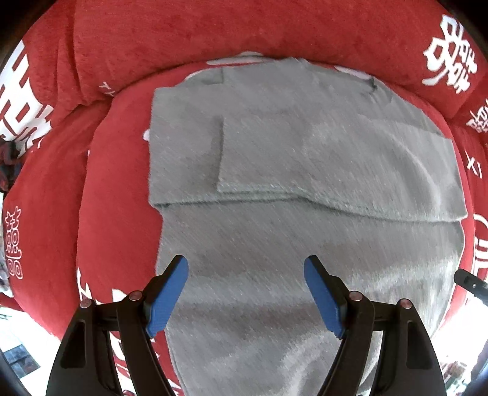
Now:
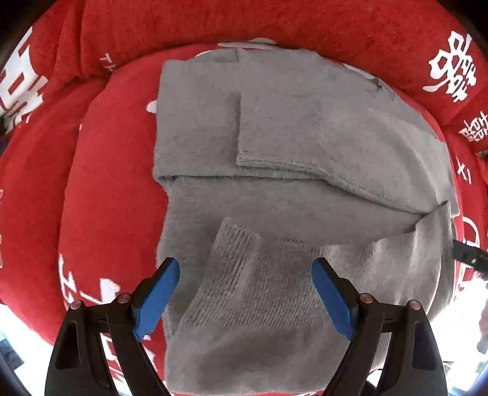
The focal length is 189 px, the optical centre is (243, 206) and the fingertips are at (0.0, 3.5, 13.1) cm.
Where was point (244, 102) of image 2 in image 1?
[226, 126]
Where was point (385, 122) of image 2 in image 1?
[377, 128]
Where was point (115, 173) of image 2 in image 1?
[118, 198]
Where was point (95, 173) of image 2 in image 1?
[102, 198]
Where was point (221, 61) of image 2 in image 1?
[207, 83]
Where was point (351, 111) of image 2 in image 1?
[338, 121]
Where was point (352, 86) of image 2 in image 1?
[344, 91]
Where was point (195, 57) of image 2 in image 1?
[184, 80]
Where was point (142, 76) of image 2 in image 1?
[138, 103]
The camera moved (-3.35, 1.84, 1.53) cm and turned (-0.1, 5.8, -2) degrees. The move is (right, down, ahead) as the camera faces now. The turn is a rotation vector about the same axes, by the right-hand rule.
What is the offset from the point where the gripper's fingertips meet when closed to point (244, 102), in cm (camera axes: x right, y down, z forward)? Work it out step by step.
In image 1: (226, 126)
Lens distortion: significant, but it mostly cancels in the depth
Without the rotation = (226, 126) rotated by (0.1, -5.8, 2) degrees = (209, 124)
Parallax in x = 209 - 244 = -35 px
Pixels from centre = 209 - 243 = -34 px
Depth = (focal length * move right - pixels from centre * move ahead) / parallax = (189 * (-3.35) - (-34) * 1.53) / (-35) = (-633.15 - (-52.02)) / (-35) = -581.13 / (-35) = 16.6 cm
Right of the camera ≈ 0.1 cm
Down from the camera ≈ -10.3 cm
From the fingertips = (right, down, depth) - fingertips = (0.1, -10.3, 16.6) - (0.0, 3.5, 13.1) = (0.1, -13.8, 3.5) cm
Between the fingers? no
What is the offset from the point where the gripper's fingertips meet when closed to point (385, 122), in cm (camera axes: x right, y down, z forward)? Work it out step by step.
In image 1: (377, 128)
Lens distortion: too large to triangulate
Estimated depth ≈ 17.4 cm
Right of the camera ≈ 18.3 cm
Down from the camera ≈ -10.9 cm
From the fingertips = (right, down, depth) - fingertips = (18.3, -10.9, 17.4) - (0.0, 3.5, 13.1) = (18.3, -14.4, 4.3) cm
Between the fingers? no
